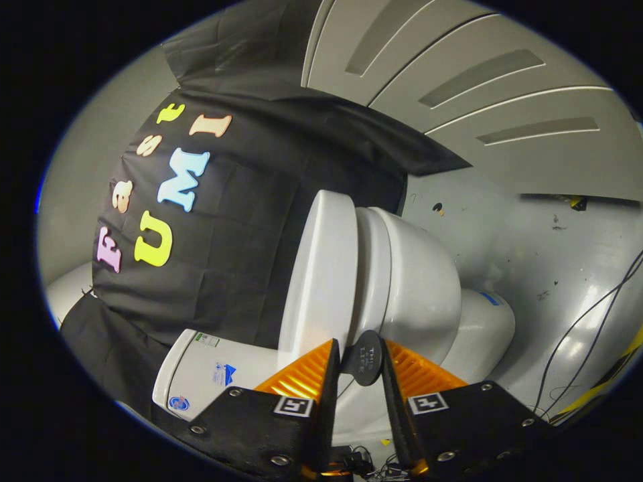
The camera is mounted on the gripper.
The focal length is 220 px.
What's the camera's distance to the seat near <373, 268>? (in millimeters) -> Somewhere near 166 mm.
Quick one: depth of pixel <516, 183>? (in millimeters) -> That's 266 mm.
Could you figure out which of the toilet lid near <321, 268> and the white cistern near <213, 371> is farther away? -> The white cistern.
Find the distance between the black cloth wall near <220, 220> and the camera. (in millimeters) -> Somewhere near 1020 mm.
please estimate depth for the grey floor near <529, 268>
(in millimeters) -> About 307 mm from the camera.
